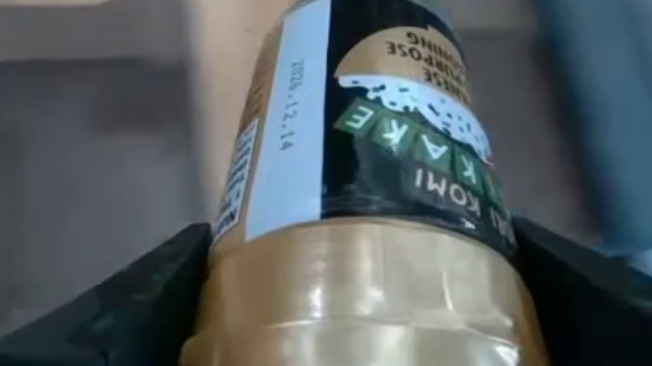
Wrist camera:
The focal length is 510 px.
Query: Of the spot at (x=443, y=40) and the spot at (x=304, y=289), which one is farther from the camera? Answer in a sentence.
Result: Of the spot at (x=304, y=289) and the spot at (x=443, y=40), the more distant from the viewpoint is the spot at (x=443, y=40).
Query: Give me the range from the camera to the spot at (x=139, y=289). Measure in metres. Answer in a sentence.
Result: Measured from the camera, the spot at (x=139, y=289) is 0.073 m away.
Query: Estimate how far the spot at (x=316, y=308) lies from the spot at (x=135, y=308) in the physical scene. Measure in metres. Answer in a sentence.
Result: Between the spot at (x=135, y=308) and the spot at (x=316, y=308), the distance is 0.024 m.
